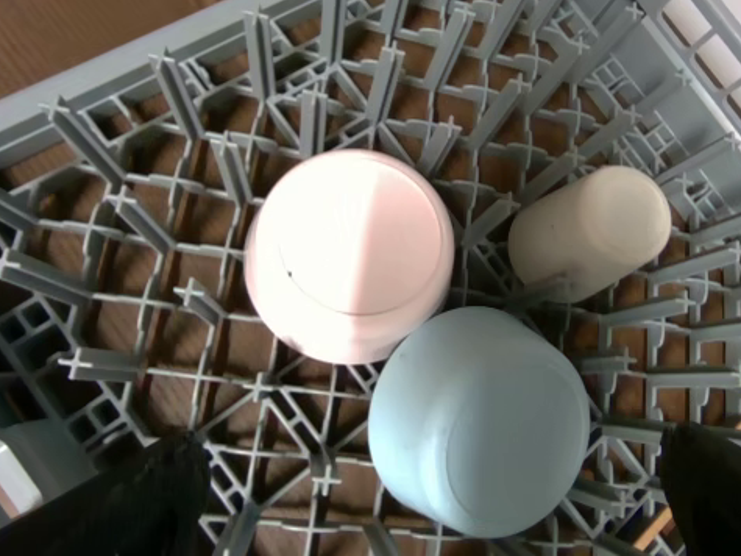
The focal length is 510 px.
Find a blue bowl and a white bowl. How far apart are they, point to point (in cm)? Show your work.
Blue bowl: at (479, 416), depth ~ 23.5 cm
White bowl: at (348, 250), depth ~ 24.8 cm
Offset across the image ~ 9.9 cm
Depth offset = 24.8 - 23.5 = 1.3 cm
Distance = sqrt(offset across the image**2 + depth offset**2) = sqrt(9.9**2 + 1.3**2) = 10.0 cm
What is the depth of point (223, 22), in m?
0.327
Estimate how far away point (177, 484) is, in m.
0.085
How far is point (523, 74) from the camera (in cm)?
39.4
